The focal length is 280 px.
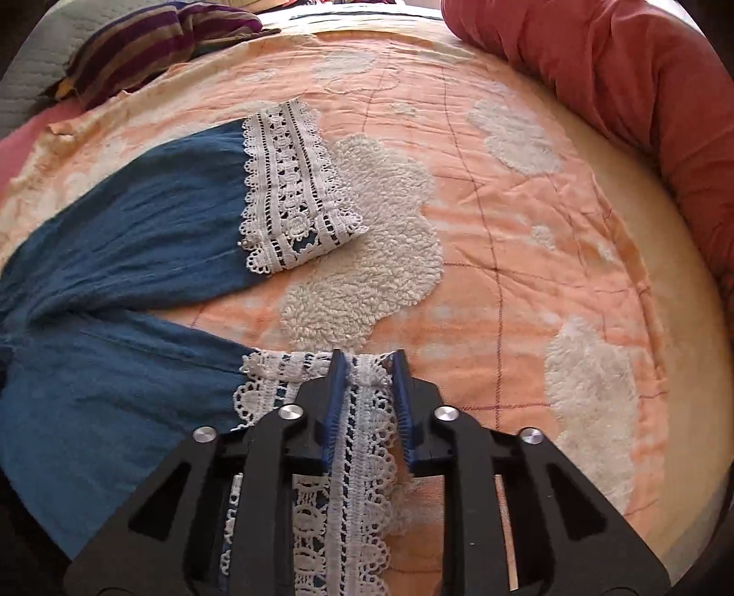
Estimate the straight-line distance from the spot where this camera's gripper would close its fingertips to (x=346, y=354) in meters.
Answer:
0.015

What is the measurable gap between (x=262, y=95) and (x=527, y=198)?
0.316m

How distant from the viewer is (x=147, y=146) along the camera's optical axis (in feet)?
0.771

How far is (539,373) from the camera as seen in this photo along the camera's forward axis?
111mm

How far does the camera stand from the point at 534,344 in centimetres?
12.0

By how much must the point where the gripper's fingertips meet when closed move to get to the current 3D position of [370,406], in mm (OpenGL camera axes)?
(0, -10, 20)

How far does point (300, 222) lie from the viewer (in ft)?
0.513

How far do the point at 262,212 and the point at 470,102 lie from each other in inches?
10.43

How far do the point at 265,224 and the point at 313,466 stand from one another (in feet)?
0.461

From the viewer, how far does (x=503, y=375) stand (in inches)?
4.46

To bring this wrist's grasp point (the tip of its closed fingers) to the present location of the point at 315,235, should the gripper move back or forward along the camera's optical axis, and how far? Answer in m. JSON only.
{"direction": "forward", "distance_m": 0.021}

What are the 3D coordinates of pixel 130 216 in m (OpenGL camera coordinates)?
(-0.197, 0.064, -0.166)

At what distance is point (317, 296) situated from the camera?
14.0 centimetres

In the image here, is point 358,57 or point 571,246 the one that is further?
point 358,57

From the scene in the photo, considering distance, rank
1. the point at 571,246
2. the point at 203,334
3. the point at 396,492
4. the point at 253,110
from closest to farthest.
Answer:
the point at 396,492 → the point at 203,334 → the point at 571,246 → the point at 253,110

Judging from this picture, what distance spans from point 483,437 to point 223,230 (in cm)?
18.0

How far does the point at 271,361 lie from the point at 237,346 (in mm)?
20

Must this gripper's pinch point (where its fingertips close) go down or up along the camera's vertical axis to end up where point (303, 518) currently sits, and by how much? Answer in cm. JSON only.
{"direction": "down", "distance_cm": 5.5}

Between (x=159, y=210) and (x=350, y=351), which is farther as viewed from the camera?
(x=159, y=210)

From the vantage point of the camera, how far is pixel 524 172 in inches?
7.50

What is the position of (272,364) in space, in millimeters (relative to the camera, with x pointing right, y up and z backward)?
(-42, -32, -117)

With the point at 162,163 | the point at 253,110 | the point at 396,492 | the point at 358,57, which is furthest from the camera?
the point at 358,57

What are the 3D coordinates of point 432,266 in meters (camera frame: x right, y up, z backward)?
(0.035, 0.014, -0.147)

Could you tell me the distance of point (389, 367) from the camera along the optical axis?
0.383 feet

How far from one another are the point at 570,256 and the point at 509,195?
0.201 feet

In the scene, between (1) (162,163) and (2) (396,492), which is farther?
(1) (162,163)

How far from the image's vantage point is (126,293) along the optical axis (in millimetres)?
129
